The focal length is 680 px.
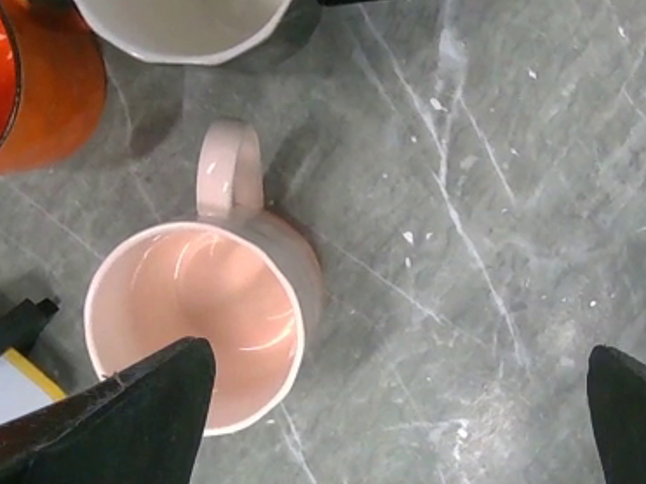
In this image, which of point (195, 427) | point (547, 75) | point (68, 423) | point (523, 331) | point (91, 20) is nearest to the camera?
point (68, 423)

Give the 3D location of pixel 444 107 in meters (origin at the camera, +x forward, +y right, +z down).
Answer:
(0.334, 0.060, -0.066)

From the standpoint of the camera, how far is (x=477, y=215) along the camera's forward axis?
0.341 m

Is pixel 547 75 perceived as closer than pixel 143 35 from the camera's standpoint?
No

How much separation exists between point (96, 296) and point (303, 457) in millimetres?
157

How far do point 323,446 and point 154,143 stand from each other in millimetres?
182

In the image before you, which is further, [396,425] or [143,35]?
[396,425]

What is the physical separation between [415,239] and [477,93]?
0.258ft

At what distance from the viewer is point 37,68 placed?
280 mm

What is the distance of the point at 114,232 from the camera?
0.366 m

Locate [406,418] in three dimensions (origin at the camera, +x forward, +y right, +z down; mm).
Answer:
(364, 46, 96)

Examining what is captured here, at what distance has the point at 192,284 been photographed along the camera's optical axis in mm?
357

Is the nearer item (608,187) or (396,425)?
(608,187)

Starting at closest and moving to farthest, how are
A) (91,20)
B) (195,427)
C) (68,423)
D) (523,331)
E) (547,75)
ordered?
1. (68,423)
2. (195,427)
3. (91,20)
4. (547,75)
5. (523,331)

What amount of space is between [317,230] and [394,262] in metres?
0.042

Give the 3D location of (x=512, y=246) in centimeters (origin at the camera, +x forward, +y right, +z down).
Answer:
(34.1, 9.7, 0.2)

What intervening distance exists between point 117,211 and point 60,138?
5.6 centimetres

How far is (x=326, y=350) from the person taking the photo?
363mm

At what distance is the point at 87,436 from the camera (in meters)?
0.095

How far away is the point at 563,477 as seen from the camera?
359 mm

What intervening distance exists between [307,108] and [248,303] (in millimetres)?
103

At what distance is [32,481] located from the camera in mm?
82

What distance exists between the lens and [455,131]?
0.336 metres
